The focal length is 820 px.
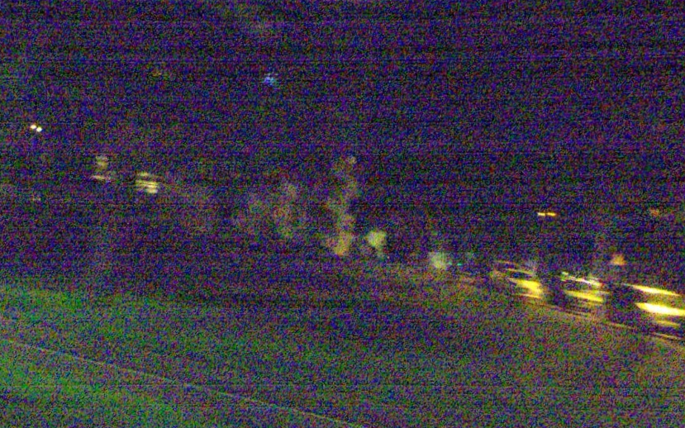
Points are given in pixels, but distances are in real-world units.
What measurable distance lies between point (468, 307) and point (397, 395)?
640 inches

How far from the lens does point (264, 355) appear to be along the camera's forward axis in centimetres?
1130

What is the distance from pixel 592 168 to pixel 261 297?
13.2 meters

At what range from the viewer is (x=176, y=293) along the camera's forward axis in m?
20.4

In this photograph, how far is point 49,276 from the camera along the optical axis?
21491 millimetres

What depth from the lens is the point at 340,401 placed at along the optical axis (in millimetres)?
9447

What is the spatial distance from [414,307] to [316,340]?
10.6 meters

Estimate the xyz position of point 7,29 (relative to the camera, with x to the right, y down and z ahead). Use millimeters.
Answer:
(-5165, -2753, 12155)

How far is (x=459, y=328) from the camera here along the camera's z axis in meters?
20.5

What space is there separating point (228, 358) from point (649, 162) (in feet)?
21.1

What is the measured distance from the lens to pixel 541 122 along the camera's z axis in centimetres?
1020

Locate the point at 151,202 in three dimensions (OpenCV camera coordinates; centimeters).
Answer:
(-432, -27, 1802)

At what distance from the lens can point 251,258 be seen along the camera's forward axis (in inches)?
1390

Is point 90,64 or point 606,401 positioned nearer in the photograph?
point 606,401

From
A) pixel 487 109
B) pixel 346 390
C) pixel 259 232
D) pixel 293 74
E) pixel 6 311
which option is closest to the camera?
pixel 346 390

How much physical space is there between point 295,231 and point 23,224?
29796mm

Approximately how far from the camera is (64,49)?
38.7 ft

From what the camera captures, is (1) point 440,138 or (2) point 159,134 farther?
(2) point 159,134

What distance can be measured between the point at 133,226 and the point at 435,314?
1979 centimetres

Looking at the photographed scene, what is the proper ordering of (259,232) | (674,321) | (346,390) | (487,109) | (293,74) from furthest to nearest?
(259,232) → (674,321) → (487,109) → (293,74) → (346,390)

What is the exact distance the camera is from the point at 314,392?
9.72m

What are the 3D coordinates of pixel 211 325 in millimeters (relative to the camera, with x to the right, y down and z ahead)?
(-2267, 1863, 13910)

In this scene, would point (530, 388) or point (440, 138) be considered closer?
point (440, 138)
